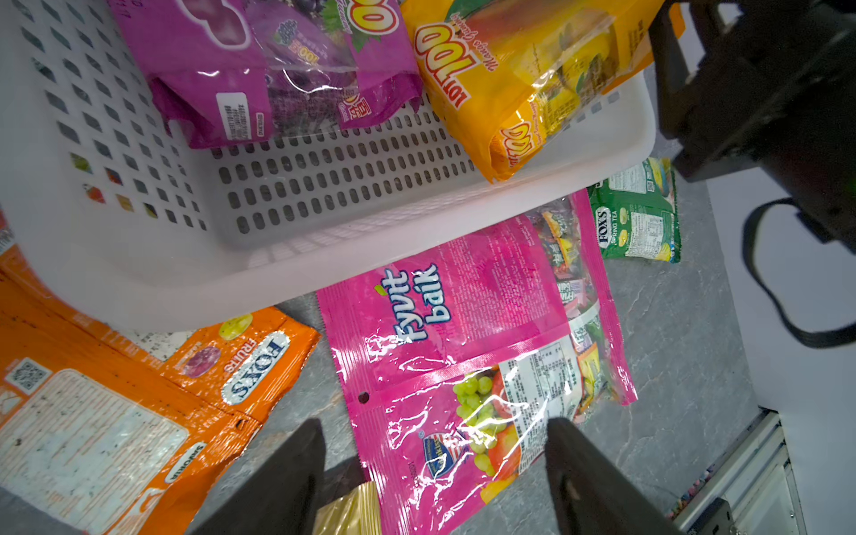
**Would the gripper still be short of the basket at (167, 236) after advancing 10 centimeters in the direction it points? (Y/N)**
N

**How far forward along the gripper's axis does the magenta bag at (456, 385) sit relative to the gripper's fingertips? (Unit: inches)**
3.9 inches

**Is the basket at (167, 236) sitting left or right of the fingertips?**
left

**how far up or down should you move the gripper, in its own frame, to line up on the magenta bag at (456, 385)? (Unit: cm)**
down 8.9 centimeters

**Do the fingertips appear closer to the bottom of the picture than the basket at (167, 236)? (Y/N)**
Y

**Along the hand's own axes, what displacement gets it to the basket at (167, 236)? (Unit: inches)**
left 4.6 inches, then up 1.5 inches, then forward 2.5 inches

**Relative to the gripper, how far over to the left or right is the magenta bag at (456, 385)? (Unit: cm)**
right 1.9 centimeters

